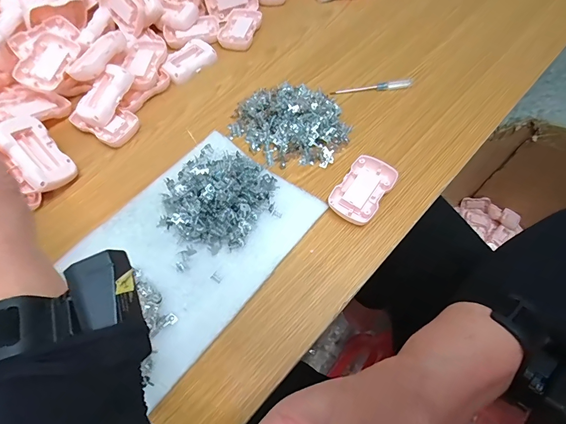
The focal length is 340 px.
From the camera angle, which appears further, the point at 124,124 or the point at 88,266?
the point at 124,124

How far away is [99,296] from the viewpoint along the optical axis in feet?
0.67

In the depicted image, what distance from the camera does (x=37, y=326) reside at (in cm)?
19.7

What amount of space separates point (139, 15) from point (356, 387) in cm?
59.7

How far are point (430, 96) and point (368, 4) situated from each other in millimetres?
266

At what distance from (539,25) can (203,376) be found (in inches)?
37.07

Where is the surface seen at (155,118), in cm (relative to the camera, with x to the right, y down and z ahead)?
(-18.3, -13.4, 49.1)

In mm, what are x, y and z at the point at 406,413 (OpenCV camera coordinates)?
(63, 102, 171)

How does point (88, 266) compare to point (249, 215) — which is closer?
point (88, 266)

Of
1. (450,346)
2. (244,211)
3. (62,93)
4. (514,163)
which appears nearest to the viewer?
(450,346)

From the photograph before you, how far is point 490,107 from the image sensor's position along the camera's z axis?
46.4cm

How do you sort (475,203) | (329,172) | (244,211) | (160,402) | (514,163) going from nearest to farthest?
(160,402), (244,211), (329,172), (514,163), (475,203)

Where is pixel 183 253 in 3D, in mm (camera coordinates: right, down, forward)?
(-107, 45, 370)

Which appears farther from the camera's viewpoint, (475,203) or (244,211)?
(475,203)

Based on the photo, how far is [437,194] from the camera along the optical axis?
40.7 cm

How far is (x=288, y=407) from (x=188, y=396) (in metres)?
0.17

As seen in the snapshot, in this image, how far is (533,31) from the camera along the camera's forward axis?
74.9 cm

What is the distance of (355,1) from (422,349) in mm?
624

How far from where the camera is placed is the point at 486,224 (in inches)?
43.87

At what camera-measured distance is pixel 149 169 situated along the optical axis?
45.3 cm

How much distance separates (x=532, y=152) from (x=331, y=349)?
2.599ft

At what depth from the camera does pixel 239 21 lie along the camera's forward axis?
0.57 meters

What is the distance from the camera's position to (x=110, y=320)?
0.20 metres
